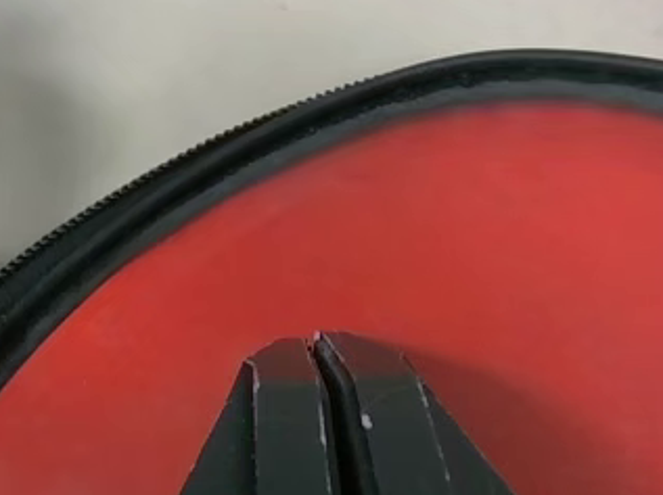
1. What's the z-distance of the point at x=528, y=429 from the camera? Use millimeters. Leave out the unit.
101
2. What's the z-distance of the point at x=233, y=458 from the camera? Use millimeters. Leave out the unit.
72
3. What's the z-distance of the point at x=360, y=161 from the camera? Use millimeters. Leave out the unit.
123
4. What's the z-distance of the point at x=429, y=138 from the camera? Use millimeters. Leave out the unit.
125
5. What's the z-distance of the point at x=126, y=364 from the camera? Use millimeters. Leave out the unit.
104
